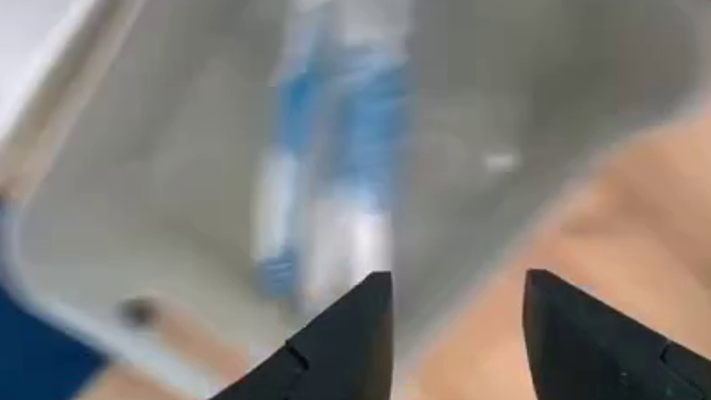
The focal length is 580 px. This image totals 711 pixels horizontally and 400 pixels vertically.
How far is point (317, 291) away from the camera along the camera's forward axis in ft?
0.773

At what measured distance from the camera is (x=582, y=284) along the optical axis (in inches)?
10.18

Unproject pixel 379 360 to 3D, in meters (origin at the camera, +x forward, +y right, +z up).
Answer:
(0.086, 0.004, -0.024)

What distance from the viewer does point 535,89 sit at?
0.222 meters

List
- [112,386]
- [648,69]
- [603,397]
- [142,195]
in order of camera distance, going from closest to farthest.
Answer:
[603,397] → [648,69] → [142,195] → [112,386]

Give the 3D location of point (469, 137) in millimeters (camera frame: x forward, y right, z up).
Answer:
(233, 47, 26)

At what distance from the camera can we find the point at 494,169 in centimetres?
23.3

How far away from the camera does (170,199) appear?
0.840ft

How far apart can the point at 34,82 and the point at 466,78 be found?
0.145 meters

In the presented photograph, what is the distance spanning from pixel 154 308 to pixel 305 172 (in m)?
0.072

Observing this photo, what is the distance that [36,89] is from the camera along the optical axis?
164mm

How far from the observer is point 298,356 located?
0.073m

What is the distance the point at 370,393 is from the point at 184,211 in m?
0.194

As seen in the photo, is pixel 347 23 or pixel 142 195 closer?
pixel 347 23

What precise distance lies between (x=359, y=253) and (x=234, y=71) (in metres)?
0.088

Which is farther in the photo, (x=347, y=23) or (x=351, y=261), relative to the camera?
(x=351, y=261)

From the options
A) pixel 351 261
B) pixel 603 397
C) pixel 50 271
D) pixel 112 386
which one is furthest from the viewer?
pixel 112 386

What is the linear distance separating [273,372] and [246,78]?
0.600 ft

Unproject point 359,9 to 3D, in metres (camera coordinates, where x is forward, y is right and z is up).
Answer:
(0.199, 0.002, 0.065)

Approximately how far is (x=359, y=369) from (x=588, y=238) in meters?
0.206

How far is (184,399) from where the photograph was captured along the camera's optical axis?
30.3 centimetres

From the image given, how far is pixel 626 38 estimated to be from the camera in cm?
18.2

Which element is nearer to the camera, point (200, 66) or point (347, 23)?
point (347, 23)
